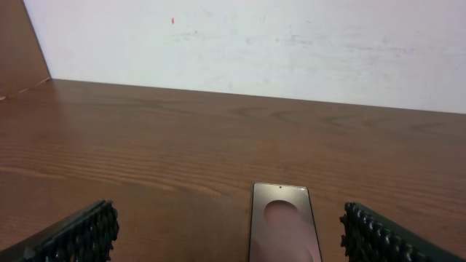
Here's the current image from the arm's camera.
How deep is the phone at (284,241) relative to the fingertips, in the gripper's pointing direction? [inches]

Approximately 4.6 inches.

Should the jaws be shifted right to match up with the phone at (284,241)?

Yep

